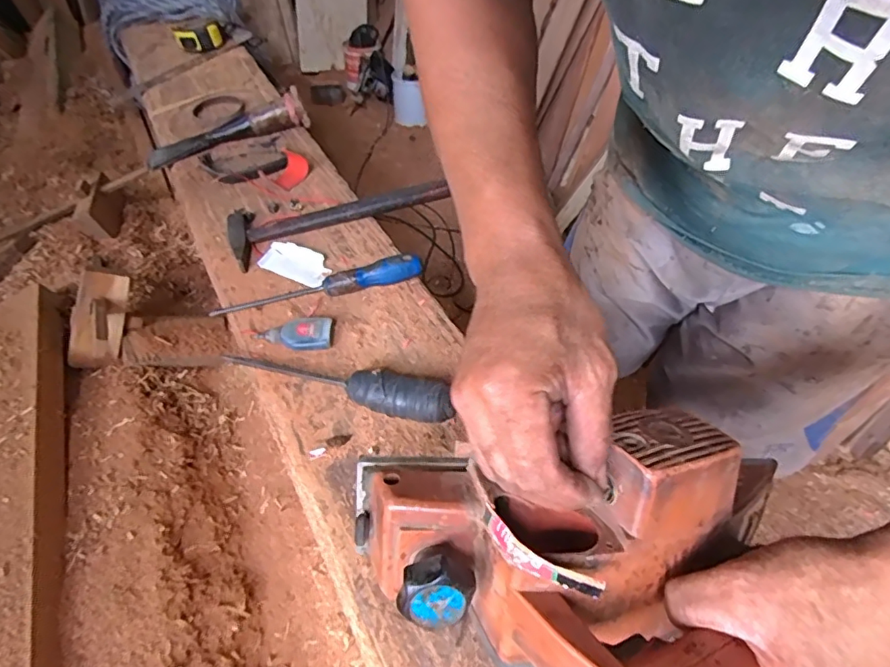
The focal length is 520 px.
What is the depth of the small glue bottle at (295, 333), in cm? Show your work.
Opposite edges: (255, 334), (332, 334)
Real size across the view ≈ 7.6 cm
Size in the image = 332 - 255 = 77 px
Depth = focal length · real size / size in the image = 520 · 7.6 / 77 = 51.3 cm
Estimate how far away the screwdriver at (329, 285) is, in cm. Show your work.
Opposite edges: (212, 316), (417, 256)
Real size across the view ≈ 22.8 cm
Size in the image = √((417 - 212)² + (316 - 256)²) = 214 px
Depth = focal length · real size / size in the image = 520 · 22.8 / 214 = 55.4 cm
